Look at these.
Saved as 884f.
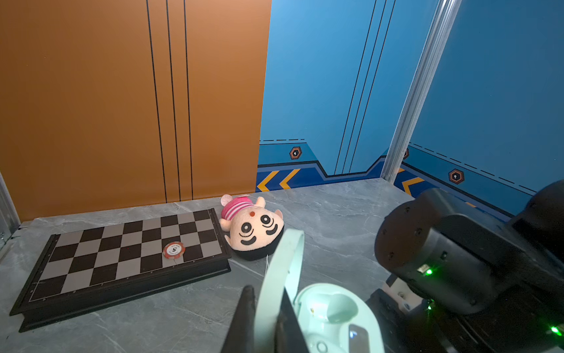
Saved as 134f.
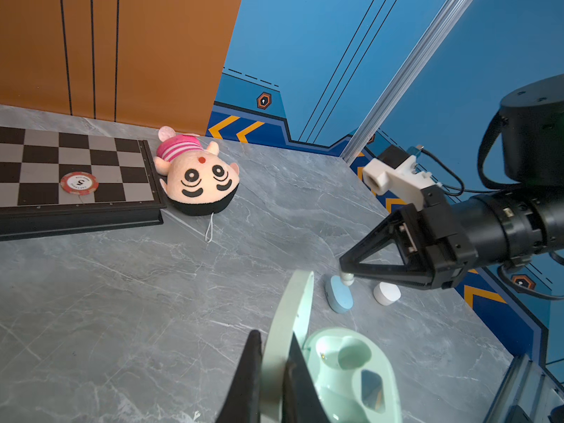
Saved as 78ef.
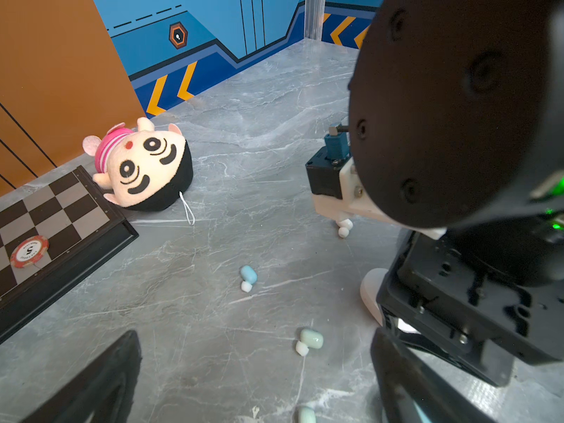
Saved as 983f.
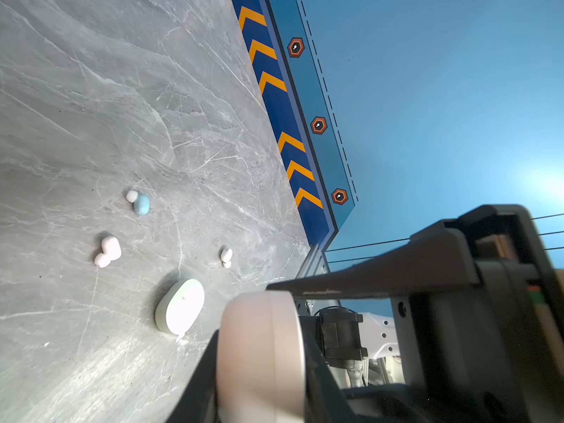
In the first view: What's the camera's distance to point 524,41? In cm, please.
62.3
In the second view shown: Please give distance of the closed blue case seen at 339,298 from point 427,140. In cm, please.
62.3
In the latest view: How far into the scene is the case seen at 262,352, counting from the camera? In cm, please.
7.0
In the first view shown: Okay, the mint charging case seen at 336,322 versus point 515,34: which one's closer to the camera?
mint charging case seen at 336,322
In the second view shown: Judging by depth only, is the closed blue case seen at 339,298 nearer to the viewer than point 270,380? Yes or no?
no
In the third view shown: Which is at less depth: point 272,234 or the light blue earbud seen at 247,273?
light blue earbud seen at 247,273
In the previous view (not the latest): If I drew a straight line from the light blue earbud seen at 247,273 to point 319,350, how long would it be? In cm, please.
9.9
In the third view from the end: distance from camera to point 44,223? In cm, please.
27.3
